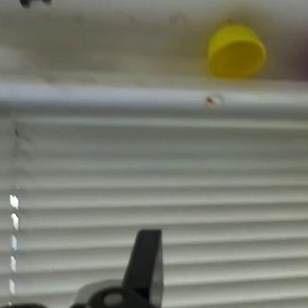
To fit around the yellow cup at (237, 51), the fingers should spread 6.0 centimeters.
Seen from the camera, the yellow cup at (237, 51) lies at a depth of 51.4 centimeters.
